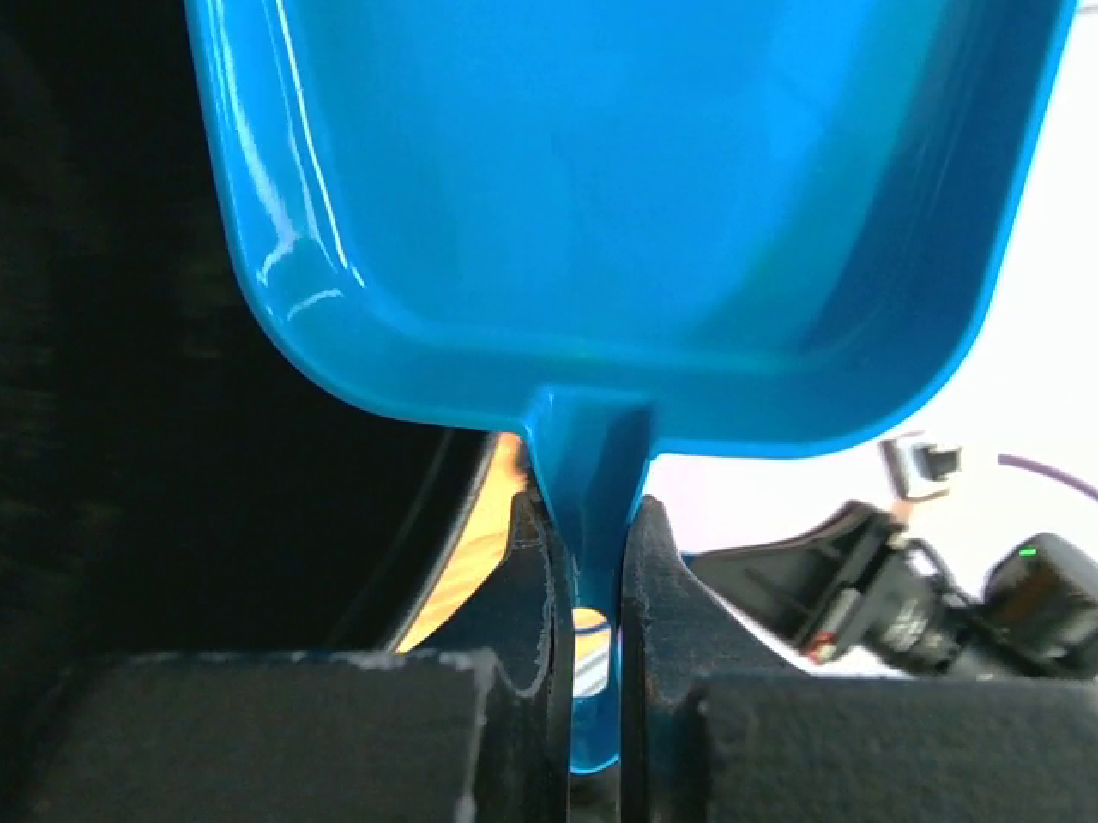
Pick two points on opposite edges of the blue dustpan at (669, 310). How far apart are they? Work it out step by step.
True span ~ 11.2 cm
Opposite edges: (254, 310), (985, 310)
Apparent span = 985 - 254 = 731 px
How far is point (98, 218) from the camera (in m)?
0.235
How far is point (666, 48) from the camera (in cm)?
11.6
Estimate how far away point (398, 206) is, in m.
0.131
